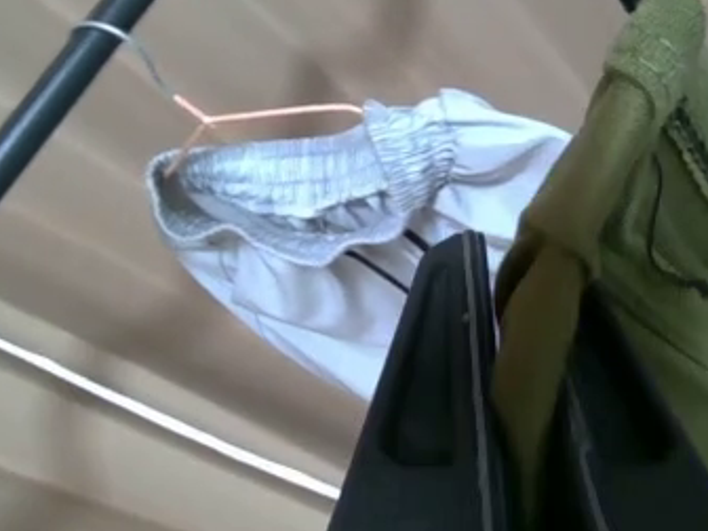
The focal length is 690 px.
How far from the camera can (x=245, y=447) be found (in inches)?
30.33

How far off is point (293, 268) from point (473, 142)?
0.210m

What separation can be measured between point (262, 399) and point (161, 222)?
0.296 meters

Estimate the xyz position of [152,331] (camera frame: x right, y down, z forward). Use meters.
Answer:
(-0.199, 0.068, 0.721)

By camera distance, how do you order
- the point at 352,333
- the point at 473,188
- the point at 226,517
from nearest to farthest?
the point at 473,188, the point at 352,333, the point at 226,517

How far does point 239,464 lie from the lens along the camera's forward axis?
777mm

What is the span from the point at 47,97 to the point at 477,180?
25.1 cm

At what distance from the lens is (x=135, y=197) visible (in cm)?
70.2

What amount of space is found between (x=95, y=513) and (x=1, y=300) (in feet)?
0.857

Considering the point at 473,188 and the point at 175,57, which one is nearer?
the point at 473,188

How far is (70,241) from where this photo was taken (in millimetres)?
695

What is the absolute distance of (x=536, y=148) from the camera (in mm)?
397

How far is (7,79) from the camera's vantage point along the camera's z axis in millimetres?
626

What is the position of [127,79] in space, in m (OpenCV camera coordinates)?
(-0.204, -0.171, 0.667)

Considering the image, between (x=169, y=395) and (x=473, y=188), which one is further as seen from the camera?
(x=169, y=395)

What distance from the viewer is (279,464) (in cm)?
79.6

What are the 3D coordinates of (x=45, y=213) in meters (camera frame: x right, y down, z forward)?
(-0.282, -0.047, 0.679)

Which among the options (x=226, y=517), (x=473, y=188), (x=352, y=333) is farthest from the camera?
(x=226, y=517)

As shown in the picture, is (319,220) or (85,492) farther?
(85,492)

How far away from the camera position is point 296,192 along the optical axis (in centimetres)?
53.1

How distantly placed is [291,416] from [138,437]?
169 mm

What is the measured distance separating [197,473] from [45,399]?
176mm

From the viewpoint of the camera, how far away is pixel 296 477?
810mm
